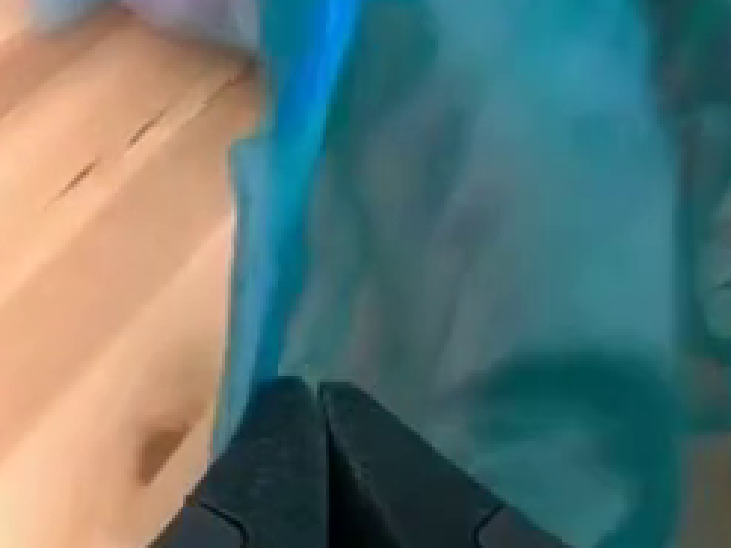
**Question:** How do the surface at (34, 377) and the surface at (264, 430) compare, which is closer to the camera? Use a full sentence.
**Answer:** For the surface at (34, 377) versus the surface at (264, 430), closer to the camera is the surface at (264, 430).

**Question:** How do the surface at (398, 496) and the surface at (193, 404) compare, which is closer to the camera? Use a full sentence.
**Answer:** For the surface at (398, 496) versus the surface at (193, 404), closer to the camera is the surface at (398, 496).

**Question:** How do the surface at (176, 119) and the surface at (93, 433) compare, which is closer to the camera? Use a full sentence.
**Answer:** For the surface at (176, 119) versus the surface at (93, 433), closer to the camera is the surface at (93, 433).

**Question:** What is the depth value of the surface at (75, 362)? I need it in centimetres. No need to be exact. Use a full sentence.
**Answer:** The depth of the surface at (75, 362) is 35 cm.

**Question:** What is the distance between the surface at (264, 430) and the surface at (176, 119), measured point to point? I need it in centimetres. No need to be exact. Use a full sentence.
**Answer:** Going straight from the surface at (264, 430) to the surface at (176, 119) covers 36 cm.

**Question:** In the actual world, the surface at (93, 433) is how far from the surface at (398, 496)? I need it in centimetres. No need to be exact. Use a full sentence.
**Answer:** A string stretched from the surface at (93, 433) to the surface at (398, 496) would measure 28 cm.

